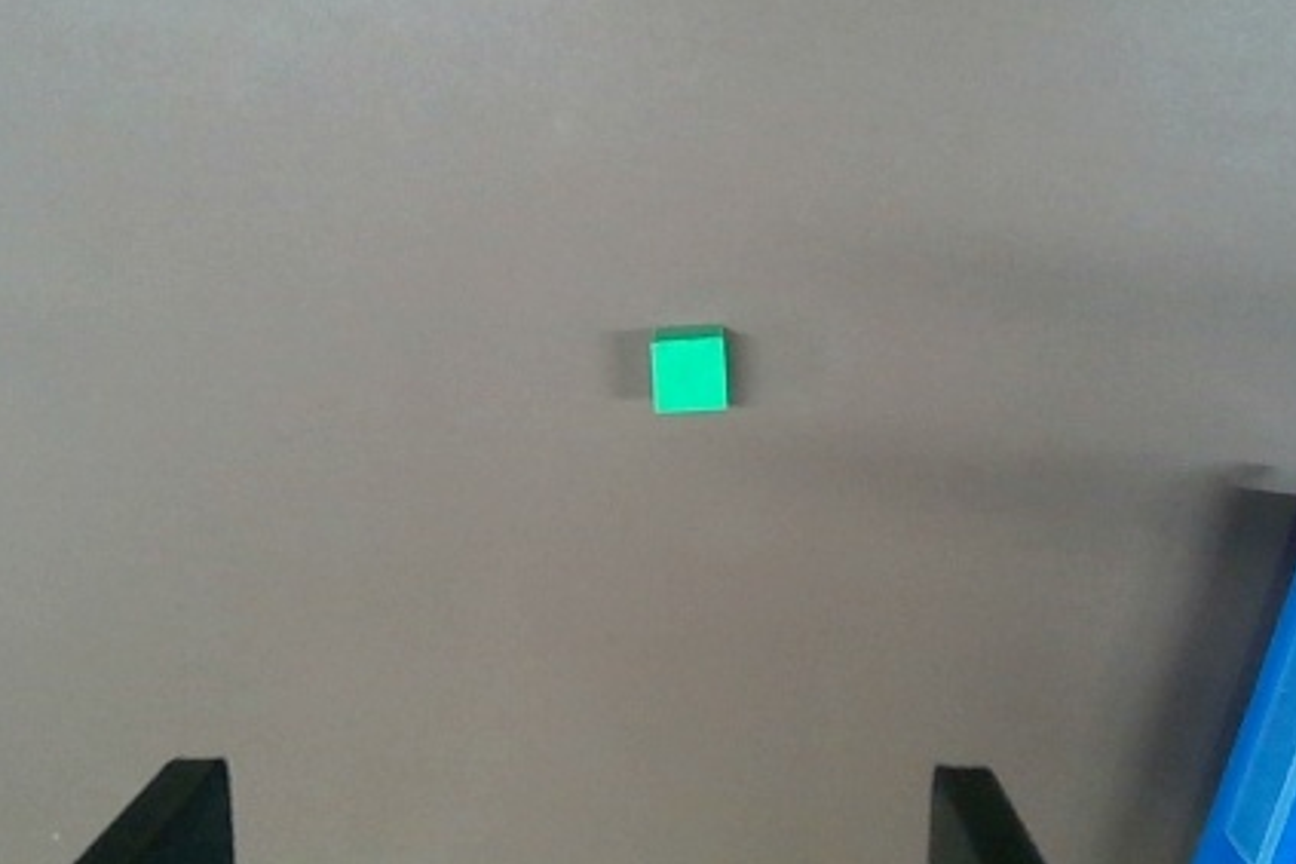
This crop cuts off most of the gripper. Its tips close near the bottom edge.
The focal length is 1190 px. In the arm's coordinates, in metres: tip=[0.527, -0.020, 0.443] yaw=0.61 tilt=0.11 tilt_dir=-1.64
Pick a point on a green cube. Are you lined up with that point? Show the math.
Green cube: at (687, 356)
Spot straight below the gripper: (695, 374)
Gap right in the picture: about -0.004 m
Gap up in the picture: about 0.009 m
Picture right, in the arm's axes = (cos(yaw), sin(yaw)) = (cos(0.61), sin(0.61)) = (0.820, 0.573)
Picture up, in the arm's axes = (-sin(yaw), cos(yaw)) = (-0.573, 0.820)
Move = gap right * picture right + gap up * picture up = -0.004 * (0.820, 0.573) + 0.009 * (-0.573, 0.820) = (-0.008, 0.005) m
New position = tip + move = (0.527, -0.020) + (-0.008, 0.005) = (0.519, -0.015) m
Distance to move = sqrt((-0.008)^2 + 0.005^2) = 0.009 m
Lined up (within 0.02 m)? 0.009 < 0.02, so yes
